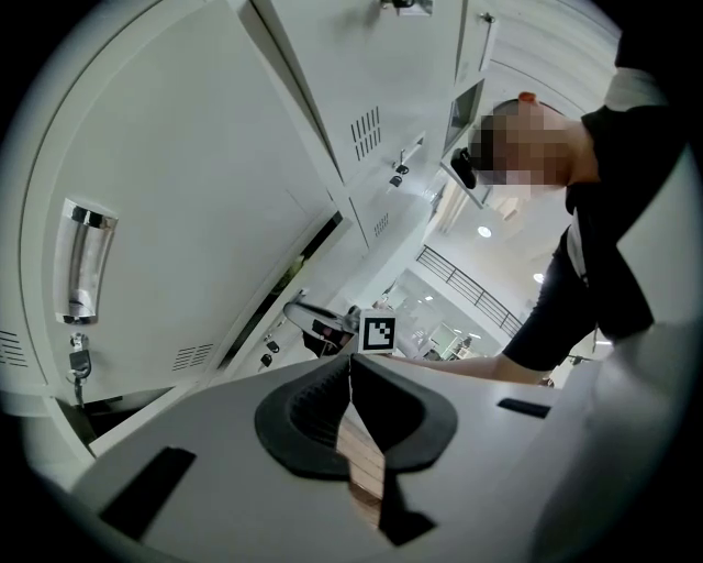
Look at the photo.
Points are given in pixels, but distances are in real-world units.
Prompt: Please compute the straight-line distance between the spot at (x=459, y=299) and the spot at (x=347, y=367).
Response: 752.1 cm.

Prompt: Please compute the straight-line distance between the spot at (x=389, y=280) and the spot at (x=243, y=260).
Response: 85.4 cm.

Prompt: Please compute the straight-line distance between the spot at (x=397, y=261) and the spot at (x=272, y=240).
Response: 60.9 cm.

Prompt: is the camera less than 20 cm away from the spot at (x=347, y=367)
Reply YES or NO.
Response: YES.

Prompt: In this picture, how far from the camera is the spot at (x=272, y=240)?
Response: 21.0 cm.

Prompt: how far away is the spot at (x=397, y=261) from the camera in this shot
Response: 73.2 cm.

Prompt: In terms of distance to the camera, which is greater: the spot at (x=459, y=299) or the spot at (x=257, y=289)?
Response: The spot at (x=459, y=299).

